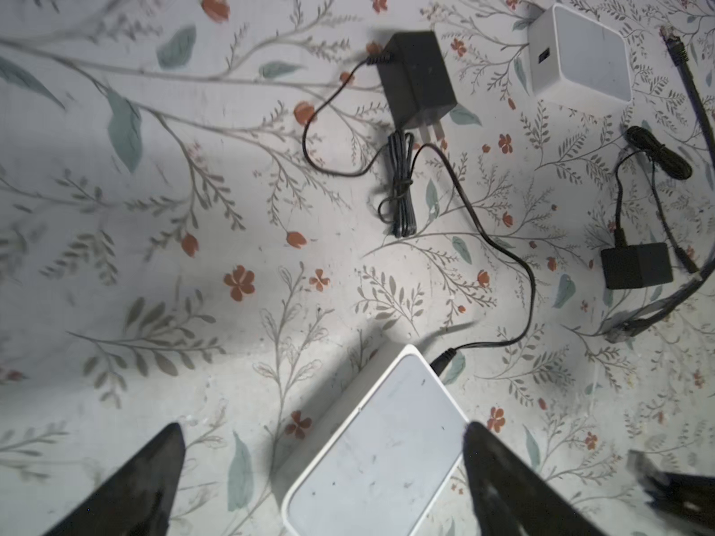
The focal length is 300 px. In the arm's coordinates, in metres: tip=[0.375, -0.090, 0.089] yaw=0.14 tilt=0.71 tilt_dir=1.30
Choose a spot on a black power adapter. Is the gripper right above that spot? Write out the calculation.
Black power adapter: at (416, 78)
Going straight down, the gripper lands at: (275, 392)
Error right in the image ≈ 0.079 m
Error up in the image ≈ 0.176 m
Image right, in the arm's axes = (cos(yaw), sin(yaw)) = (cos(0.14), sin(0.14)) = (0.990, 0.140)
Image up, in the arm's axes = (-sin(yaw), cos(yaw)) = (-0.140, 0.990)
Move = error right × image right + error up × image up = 0.079 × (0.990, 0.140) + 0.176 × (-0.140, 0.990) = (0.054, 0.185) m
Target = tip + move = (0.375, -0.090) + (0.054, 0.185) = (0.429, 0.095) m
Distance to move = √(0.054² + 0.185²) = 0.193 m
Lined up (within 0.02 m)? 0.193 ≥ 0.02, so no
